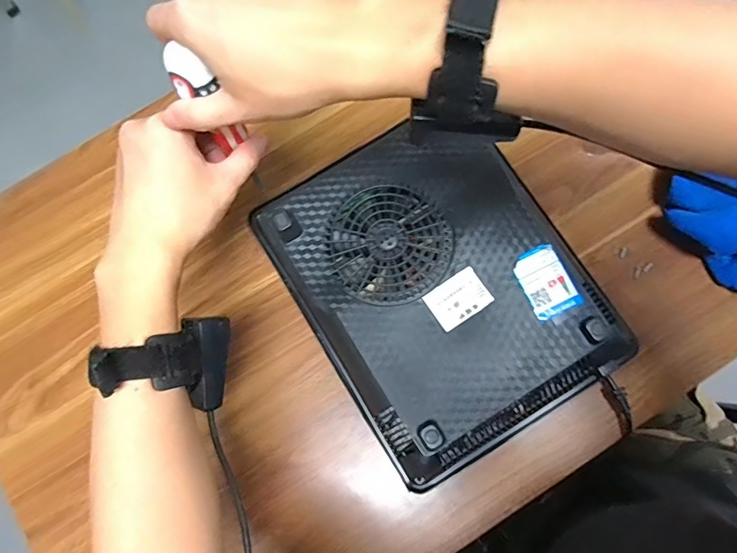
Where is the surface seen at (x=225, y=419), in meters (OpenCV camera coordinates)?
(-0.147, 0.148, 0.464)

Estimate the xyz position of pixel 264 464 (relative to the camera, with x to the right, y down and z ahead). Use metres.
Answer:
(-0.106, 0.192, 0.455)

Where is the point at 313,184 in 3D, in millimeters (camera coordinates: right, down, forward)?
(-56, -95, 479)

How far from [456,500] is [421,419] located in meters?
0.104

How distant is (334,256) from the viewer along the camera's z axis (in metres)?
0.455

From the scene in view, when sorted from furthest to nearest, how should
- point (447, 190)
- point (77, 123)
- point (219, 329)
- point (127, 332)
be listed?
point (77, 123) → point (447, 190) → point (219, 329) → point (127, 332)

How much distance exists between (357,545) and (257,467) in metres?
0.128

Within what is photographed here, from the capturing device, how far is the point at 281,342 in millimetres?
480

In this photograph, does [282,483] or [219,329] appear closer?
[219,329]

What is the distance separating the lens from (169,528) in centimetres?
26.2

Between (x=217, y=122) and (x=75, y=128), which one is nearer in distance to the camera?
(x=217, y=122)

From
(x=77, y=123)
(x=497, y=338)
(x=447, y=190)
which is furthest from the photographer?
(x=77, y=123)

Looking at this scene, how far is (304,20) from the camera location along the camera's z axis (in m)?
0.242

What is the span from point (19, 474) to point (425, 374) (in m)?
0.451

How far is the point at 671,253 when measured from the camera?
0.470m

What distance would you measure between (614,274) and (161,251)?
43.1 cm

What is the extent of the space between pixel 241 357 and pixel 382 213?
0.209 m

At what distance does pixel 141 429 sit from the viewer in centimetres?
27.1

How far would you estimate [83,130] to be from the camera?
75.10 inches

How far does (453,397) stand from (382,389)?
0.066 m

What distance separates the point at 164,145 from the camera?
12.25 inches

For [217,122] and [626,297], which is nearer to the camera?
[217,122]

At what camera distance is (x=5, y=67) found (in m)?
1.742
